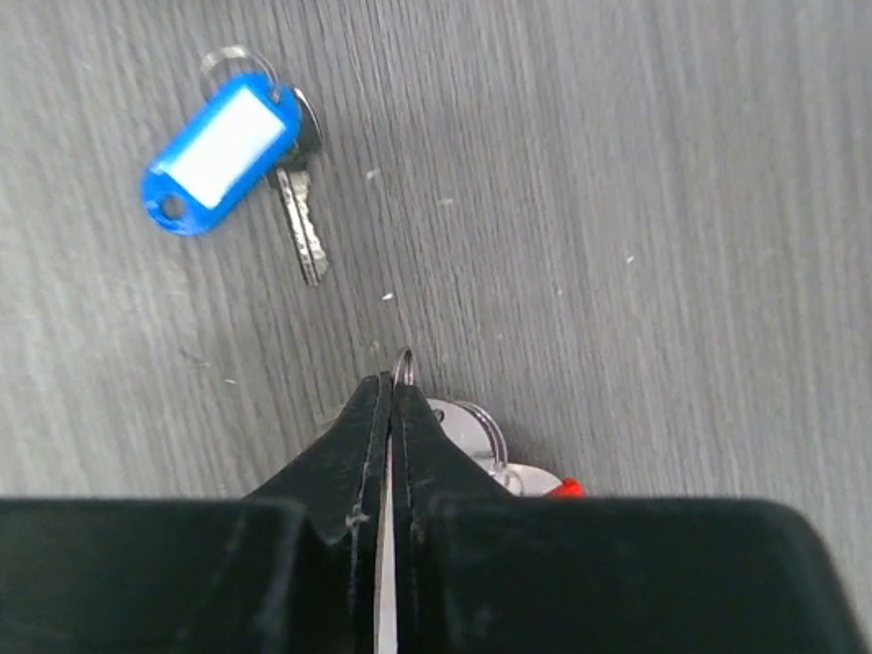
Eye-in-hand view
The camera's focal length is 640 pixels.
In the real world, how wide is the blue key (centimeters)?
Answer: 2.2 cm.
